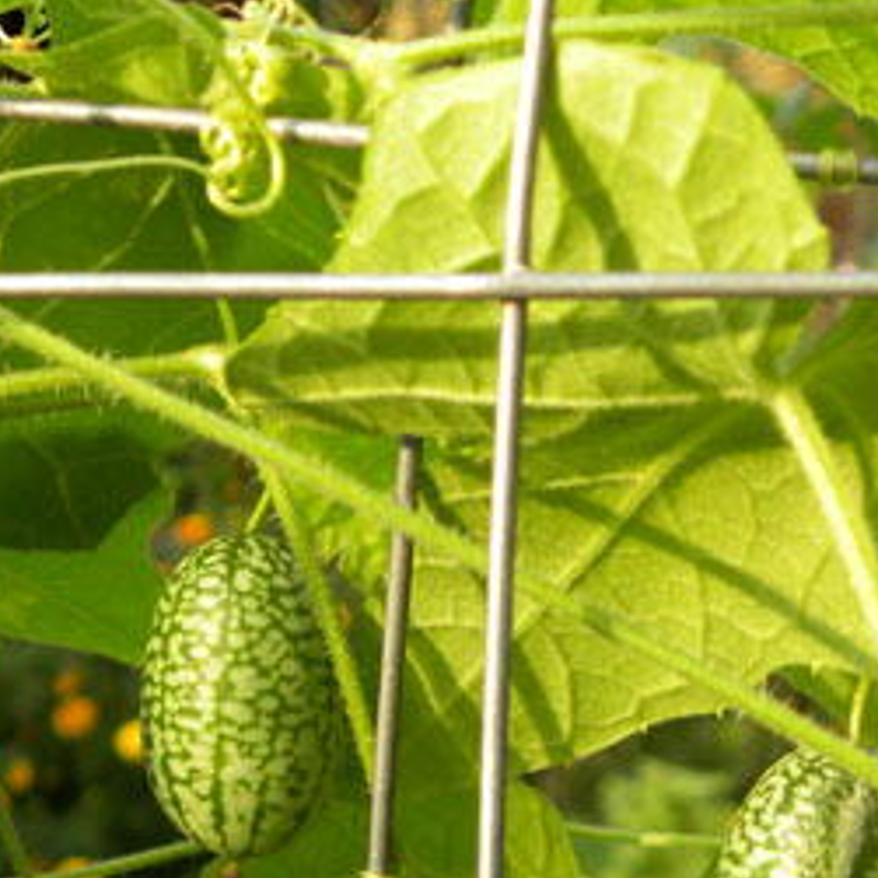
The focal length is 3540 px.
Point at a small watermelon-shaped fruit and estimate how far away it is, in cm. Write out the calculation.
Pixel: (239, 697)
Edge pixels: (236, 536), (243, 858)
Size in pixels = √((243 - 236)² + (858 - 536)²) = 322 px
True size ≈ 3.0 cm
Depth = focal length × true size / size in pixels = 3540 × 3.0 / 322 = 33.0 cm
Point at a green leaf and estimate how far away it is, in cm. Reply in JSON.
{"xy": [781, 564], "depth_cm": 31.9}
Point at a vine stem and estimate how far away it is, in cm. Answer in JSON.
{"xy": [432, 536], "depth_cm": 30.2}
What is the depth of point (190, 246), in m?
0.37
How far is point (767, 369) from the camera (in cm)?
29.7
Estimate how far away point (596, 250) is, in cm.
29.2
